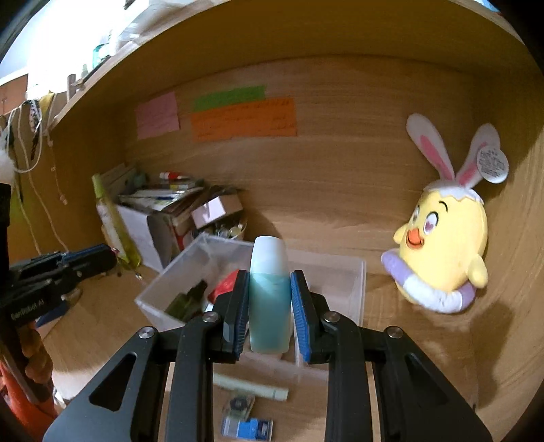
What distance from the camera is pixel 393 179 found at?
29.8cm

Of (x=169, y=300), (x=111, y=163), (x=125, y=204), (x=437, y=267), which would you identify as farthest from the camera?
(x=111, y=163)

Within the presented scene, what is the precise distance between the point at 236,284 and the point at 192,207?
11.01 inches

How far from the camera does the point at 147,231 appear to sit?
0.323 metres

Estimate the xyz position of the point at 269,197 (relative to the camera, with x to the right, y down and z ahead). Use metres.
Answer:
(0.002, -0.055, 0.395)

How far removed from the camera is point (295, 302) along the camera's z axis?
0.098 m

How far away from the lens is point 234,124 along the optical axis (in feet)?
1.122

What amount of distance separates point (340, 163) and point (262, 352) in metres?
0.302

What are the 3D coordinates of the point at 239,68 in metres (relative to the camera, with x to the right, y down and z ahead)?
(-0.050, -0.269, 0.283)

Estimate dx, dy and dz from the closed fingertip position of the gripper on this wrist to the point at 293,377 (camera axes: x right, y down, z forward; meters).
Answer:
(0.025, 0.114, 0.040)

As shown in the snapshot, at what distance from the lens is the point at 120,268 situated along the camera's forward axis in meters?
0.389

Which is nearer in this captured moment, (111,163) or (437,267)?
(437,267)

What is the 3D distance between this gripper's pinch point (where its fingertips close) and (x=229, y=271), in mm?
244

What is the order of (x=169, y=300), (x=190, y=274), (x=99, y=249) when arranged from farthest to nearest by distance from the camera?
1. (x=190, y=274)
2. (x=169, y=300)
3. (x=99, y=249)

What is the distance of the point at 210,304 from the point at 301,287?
21.8cm

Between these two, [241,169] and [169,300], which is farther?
[241,169]

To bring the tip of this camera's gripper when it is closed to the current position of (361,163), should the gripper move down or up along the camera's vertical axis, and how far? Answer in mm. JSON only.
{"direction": "up", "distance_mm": 138}

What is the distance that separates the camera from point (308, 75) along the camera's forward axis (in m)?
0.260

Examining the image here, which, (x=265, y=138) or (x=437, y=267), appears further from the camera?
(x=265, y=138)

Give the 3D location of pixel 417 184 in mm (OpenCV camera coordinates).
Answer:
(250, -70, 284)

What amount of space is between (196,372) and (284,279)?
7.3cm

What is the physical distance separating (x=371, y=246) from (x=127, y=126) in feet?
2.104

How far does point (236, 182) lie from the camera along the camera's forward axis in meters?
0.401

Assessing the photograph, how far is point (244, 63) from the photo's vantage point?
0.882 ft

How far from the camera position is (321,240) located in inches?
15.85

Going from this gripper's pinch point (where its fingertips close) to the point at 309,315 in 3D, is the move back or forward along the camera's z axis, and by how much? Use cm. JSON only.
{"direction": "back", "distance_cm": 5.1}

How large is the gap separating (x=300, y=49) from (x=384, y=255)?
33.2 cm
